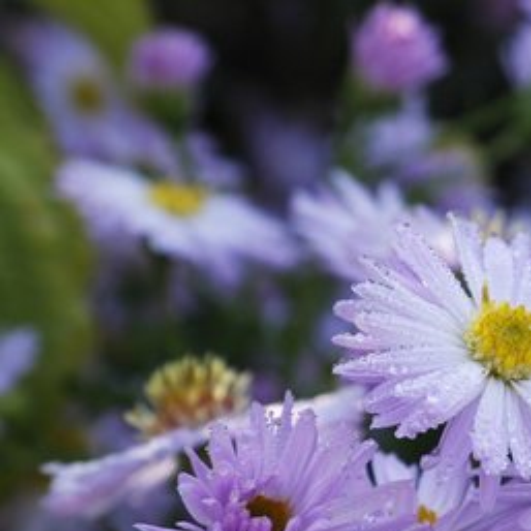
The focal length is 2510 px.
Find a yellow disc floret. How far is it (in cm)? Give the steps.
Location: (191, 395)
Opposite edges: (125, 418), (251, 377)
Apparent size = √((251 - 125)² + (418 - 377)²) = 133 px
Real size ≈ 1.5 cm
Depth = focal length · real size / apparent size = 2510 · 1.5 / 133 = 28.3 cm
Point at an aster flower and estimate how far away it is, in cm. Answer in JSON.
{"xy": [496, 364], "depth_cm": 24.4}
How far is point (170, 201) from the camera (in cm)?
36.1
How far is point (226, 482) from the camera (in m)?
0.229
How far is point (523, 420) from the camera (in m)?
0.240
